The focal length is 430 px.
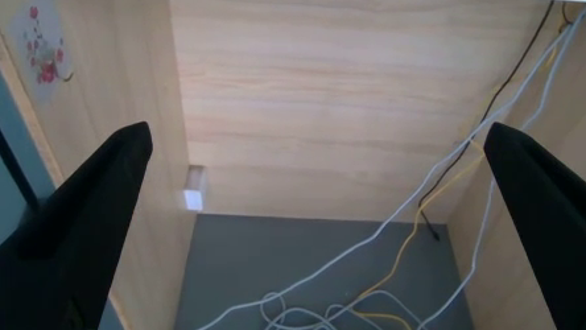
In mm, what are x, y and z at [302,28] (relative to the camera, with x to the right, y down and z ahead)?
(23, -278, 917)

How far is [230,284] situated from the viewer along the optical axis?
4.133 ft

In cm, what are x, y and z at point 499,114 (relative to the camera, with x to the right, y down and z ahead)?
(50.0, -12.0, 108.2)

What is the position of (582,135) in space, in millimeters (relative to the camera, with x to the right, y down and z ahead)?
(558, -57, 865)

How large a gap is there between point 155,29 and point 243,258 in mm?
734

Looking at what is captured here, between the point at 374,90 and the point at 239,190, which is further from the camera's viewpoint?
the point at 239,190

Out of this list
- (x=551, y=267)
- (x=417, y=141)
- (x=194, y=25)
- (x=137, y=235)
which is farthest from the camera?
(x=417, y=141)

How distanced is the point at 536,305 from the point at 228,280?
2.502ft

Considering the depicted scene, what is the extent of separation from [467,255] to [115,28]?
1.104 metres

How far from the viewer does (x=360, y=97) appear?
105.4cm

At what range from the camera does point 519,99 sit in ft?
3.443

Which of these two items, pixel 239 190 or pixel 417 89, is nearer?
pixel 417 89

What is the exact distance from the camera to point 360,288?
1.277m

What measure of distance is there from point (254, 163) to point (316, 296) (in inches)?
16.07

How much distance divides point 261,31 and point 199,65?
0.161m

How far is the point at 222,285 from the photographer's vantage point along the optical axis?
4.120ft

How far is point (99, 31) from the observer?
559 mm

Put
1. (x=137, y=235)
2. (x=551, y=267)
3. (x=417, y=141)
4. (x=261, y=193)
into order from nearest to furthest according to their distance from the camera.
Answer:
1. (x=551, y=267)
2. (x=137, y=235)
3. (x=417, y=141)
4. (x=261, y=193)

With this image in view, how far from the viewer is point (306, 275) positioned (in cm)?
129.0

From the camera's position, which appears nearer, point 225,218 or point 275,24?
point 275,24

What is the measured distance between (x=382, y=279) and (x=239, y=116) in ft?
2.053

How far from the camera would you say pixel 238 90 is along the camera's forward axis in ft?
3.380

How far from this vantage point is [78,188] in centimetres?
9.9
